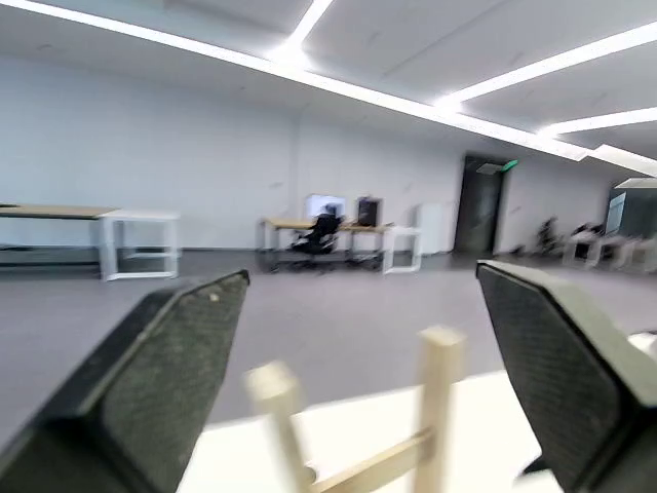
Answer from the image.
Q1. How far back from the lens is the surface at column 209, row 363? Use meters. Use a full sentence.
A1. From where the picture was taken, the surface at column 209, row 363 is about 0.075 m away.

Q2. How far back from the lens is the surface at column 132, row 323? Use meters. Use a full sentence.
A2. From where the picture was taken, the surface at column 132, row 323 is about 0.060 m away.

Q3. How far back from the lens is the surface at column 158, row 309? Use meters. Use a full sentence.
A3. From where the picture was taken, the surface at column 158, row 309 is about 0.063 m away.

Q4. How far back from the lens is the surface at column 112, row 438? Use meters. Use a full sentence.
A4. From where the picture was taken, the surface at column 112, row 438 is about 0.049 m away.

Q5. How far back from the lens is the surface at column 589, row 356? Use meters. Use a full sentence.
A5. From where the picture was taken, the surface at column 589, row 356 is about 0.056 m away.

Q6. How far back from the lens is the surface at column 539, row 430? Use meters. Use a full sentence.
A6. From where the picture was taken, the surface at column 539, row 430 is about 0.070 m away.

